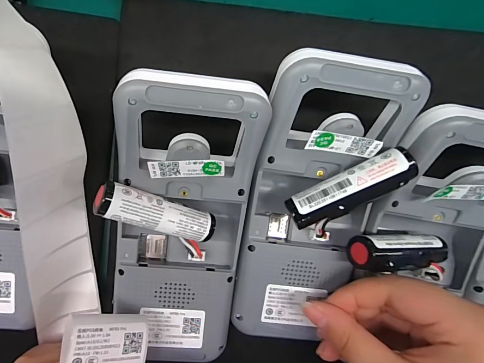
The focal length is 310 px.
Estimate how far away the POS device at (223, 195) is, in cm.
18.0
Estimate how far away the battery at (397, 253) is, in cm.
18.0
